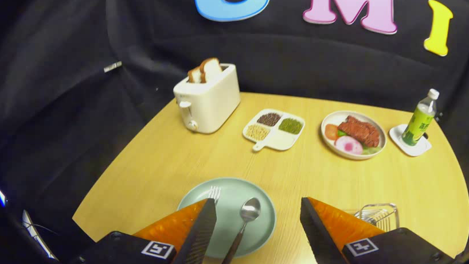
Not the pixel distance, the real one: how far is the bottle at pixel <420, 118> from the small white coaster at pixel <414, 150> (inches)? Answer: 4.9 in
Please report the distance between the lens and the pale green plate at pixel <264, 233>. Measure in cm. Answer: 30.6 cm
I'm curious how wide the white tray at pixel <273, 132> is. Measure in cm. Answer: 17.7 cm
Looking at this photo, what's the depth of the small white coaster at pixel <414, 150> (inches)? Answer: 16.8 in
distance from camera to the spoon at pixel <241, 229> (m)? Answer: 0.317 m
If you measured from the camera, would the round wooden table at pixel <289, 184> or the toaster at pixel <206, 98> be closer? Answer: the round wooden table
